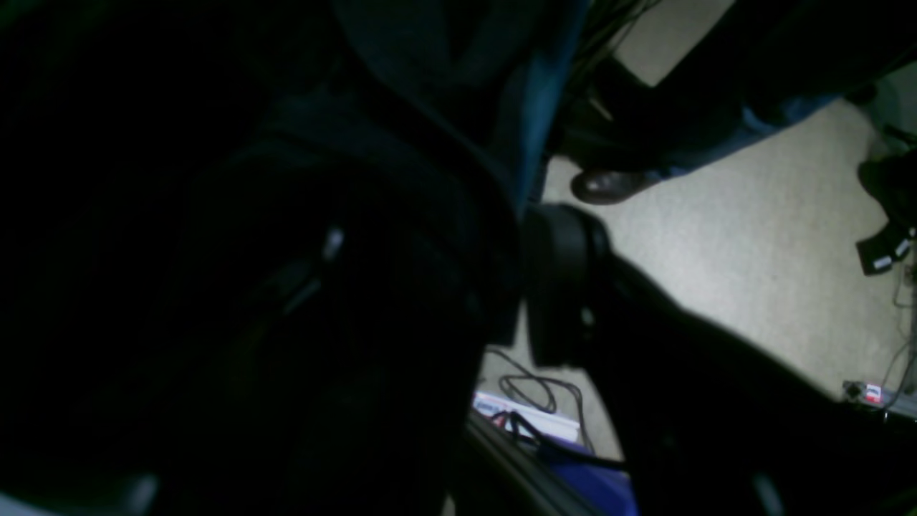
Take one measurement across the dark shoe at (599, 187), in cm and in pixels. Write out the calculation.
Actual size ≈ 20.1 cm
Edge pixels: (571, 187), (649, 187)
Size in the image = 649 − 571 = 78 px
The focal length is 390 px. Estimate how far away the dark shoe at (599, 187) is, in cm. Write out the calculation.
Distance from the camera = focal length × actual size / size in the image = 390 × 20.1 / 78 = 100.5 cm
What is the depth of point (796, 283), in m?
1.15
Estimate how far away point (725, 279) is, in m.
1.09
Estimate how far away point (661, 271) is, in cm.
104.9
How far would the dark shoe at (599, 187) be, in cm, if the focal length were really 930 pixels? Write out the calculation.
Distance from the camera = focal length × actual size / size in the image = 930 × 20.1 / 78 = 239.7 cm
